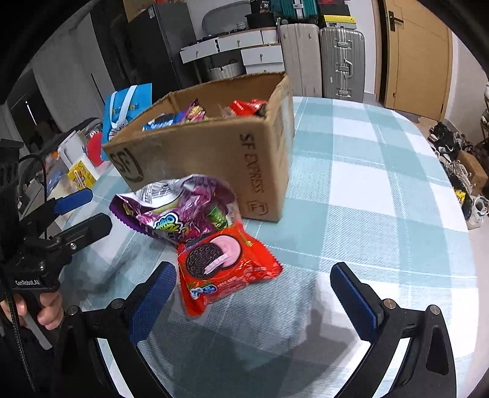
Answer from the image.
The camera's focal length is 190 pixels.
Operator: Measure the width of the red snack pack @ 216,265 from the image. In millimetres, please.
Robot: Roughly 56 mm.
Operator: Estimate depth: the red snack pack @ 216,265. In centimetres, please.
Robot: 14.8 cm, roughly.
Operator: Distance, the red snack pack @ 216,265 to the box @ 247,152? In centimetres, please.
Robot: It comes to 9.3 cm.
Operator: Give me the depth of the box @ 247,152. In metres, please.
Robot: 0.134 m from the camera.
